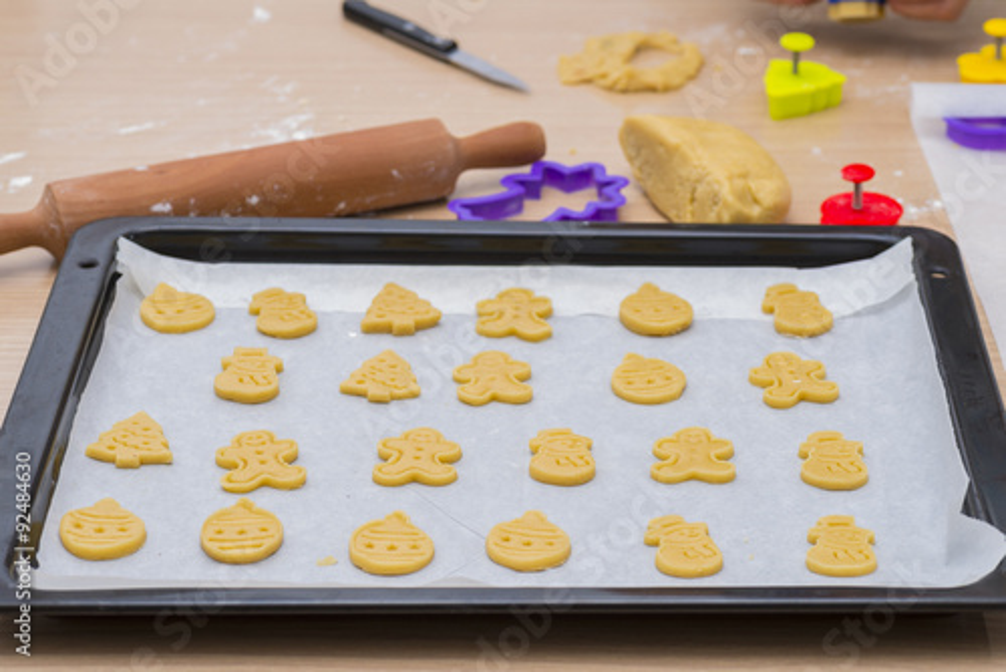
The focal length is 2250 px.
[request] What is the distance between the camera and the teddy bear cookie at pixel (260, 463)?
[reply] approximately 1.04 meters
[request] How long is the teddy bear cookie at pixel (260, 463), measured along its longest visible side?
[reply] approximately 0.04 meters
[request] Not the pixel distance, the real one: how far is the raw cookie dough at pixel (705, 172) from the plastic cookie cutter at pixel (556, 182)?
[reply] approximately 0.11 meters
[request] Next: overall length of the plastic cookie cutter at pixel (556, 182).
[reply] approximately 0.10 meters
